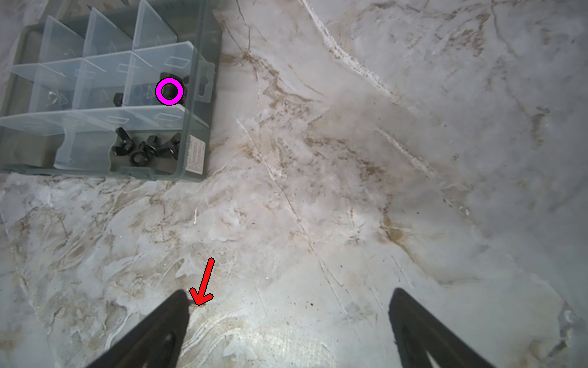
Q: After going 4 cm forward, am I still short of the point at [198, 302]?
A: Yes
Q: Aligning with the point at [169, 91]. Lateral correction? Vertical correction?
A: Adjust 14.8 cm left and 6.6 cm up.
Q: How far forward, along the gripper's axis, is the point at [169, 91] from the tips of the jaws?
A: 21.9 cm ahead.
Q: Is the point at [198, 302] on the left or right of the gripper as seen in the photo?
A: Left.
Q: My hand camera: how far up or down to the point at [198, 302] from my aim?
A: 12.6 cm down in the tool frame.
